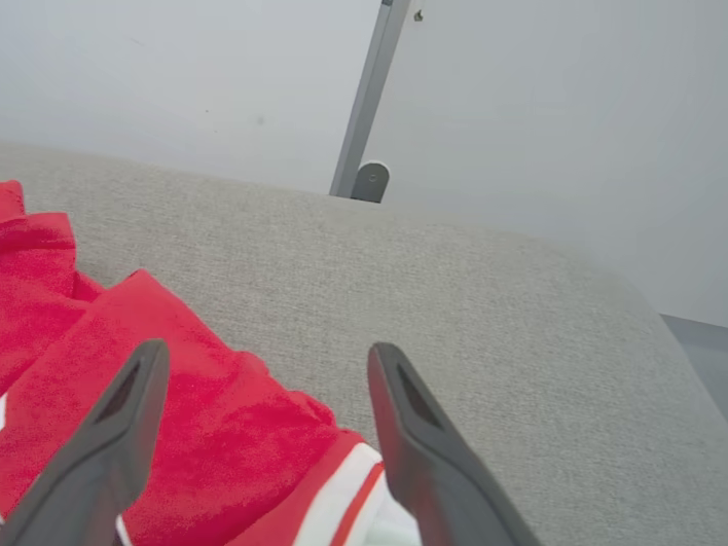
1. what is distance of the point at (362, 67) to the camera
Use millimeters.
About 559 millimeters
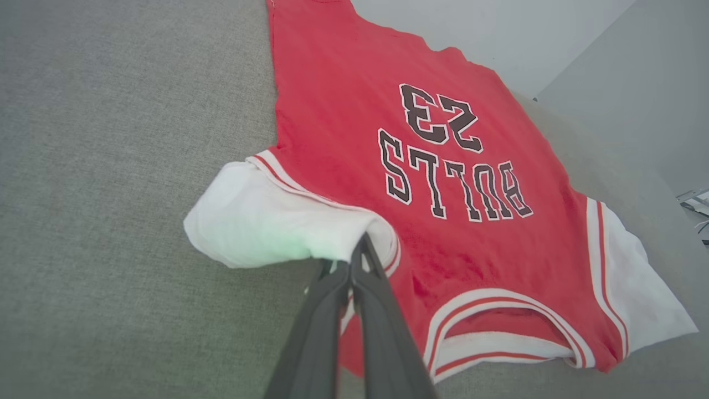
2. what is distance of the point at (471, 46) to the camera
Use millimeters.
About 602 millimeters
